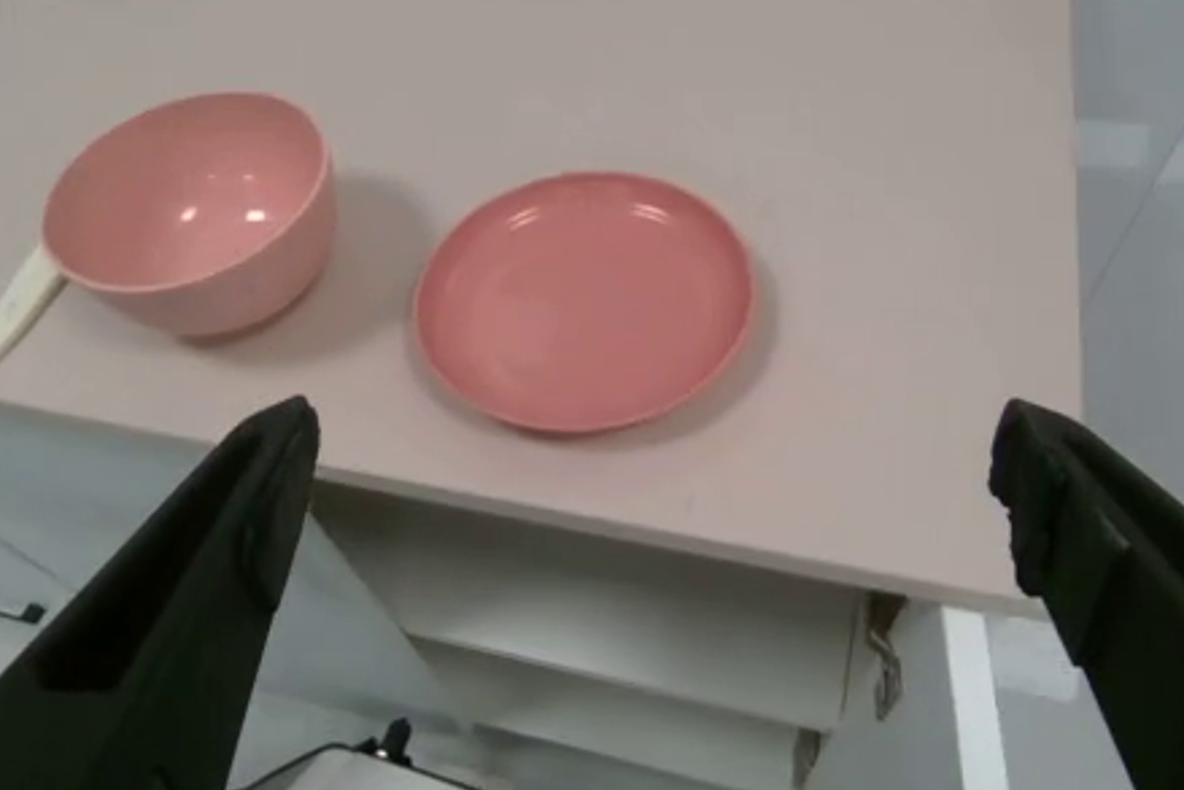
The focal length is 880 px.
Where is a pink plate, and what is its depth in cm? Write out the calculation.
Position in the image: (583, 308)
Edges: (416, 303), (751, 303)
Span in the image = 751 - 416 = 335 px
Real span ≈ 16.9 cm
Depth = focal length × real span / span in the image = 880 × 16.9 / 335 = 44.4 cm
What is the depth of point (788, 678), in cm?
70.0
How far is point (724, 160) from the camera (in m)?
0.508
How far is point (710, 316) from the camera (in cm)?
43.8
